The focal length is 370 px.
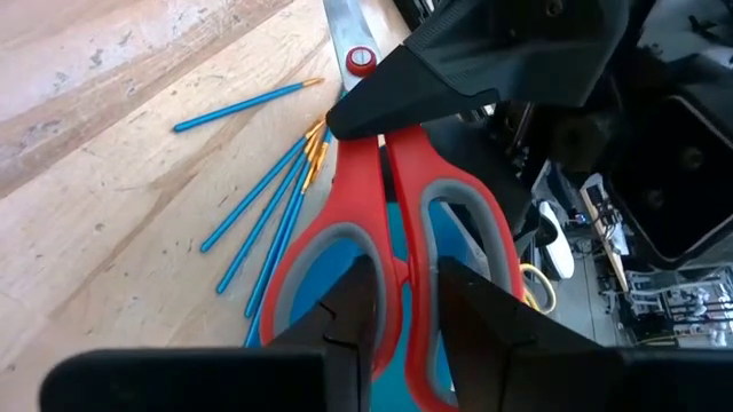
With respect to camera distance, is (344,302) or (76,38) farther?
(76,38)

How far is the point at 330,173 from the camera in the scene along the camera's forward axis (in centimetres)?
32.2

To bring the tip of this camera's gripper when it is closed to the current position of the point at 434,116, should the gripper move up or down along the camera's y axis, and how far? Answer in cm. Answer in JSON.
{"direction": "up", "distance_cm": 4.5}

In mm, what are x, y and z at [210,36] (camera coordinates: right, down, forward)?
(-112, -121, 260)

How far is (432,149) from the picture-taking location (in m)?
0.113

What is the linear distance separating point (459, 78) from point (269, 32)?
0.257m

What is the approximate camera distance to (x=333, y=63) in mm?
372

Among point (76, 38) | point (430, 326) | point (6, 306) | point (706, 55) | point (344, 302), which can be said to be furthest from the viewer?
point (76, 38)

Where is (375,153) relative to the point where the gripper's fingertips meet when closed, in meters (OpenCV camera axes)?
(-0.008, -0.035, 0.005)

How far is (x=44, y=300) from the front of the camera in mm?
153

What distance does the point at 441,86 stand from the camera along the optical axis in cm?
10.6

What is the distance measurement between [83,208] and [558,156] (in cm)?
21.6

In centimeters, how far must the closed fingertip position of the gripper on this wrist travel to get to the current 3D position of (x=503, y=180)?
6.7

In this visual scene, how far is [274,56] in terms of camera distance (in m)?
0.307

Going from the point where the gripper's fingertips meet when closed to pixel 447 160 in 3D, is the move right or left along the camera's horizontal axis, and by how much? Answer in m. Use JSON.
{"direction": "right", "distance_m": 0.021}

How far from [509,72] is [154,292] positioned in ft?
0.621

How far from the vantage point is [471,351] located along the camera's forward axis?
0.241 feet

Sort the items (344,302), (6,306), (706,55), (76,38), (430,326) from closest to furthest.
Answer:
(344,302) → (430,326) → (706,55) → (6,306) → (76,38)

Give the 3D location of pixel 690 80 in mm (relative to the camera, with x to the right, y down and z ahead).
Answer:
(107, -42, 121)

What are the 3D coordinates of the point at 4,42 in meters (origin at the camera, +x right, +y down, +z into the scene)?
(-0.166, -0.075, 0.168)

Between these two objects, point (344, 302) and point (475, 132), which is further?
point (475, 132)

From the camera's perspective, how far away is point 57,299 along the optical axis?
0.516 ft

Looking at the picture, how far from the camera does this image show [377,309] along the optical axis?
0.291 feet

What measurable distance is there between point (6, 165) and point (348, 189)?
0.156 m

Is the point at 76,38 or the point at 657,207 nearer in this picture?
the point at 657,207

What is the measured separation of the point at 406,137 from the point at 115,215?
0.156 metres

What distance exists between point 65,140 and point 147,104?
0.048m
